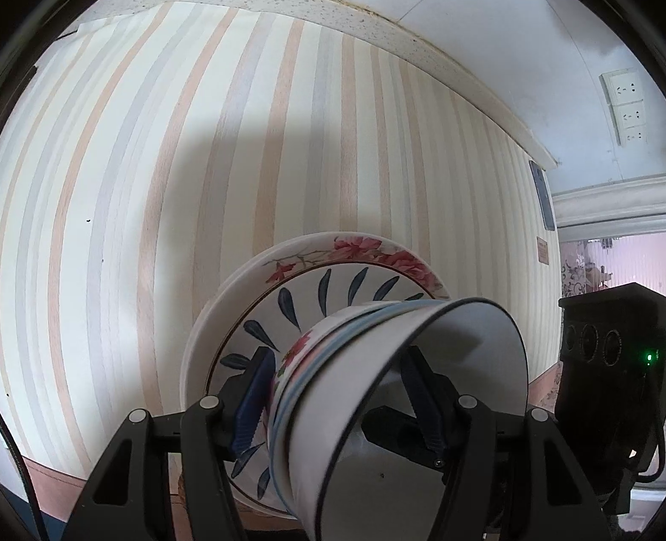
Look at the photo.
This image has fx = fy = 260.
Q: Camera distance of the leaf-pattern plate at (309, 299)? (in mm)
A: 153 millimetres
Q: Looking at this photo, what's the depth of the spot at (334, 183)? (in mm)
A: 199 millimetres
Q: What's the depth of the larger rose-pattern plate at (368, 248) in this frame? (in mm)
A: 166 millimetres
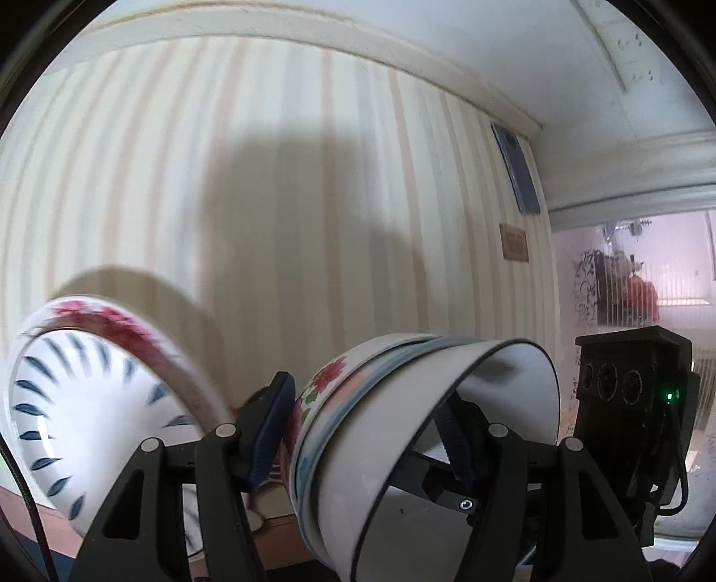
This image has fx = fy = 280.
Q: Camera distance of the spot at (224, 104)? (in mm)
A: 173 millimetres
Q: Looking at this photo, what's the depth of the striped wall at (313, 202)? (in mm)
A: 215 millimetres
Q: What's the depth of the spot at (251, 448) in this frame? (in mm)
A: 70 millimetres
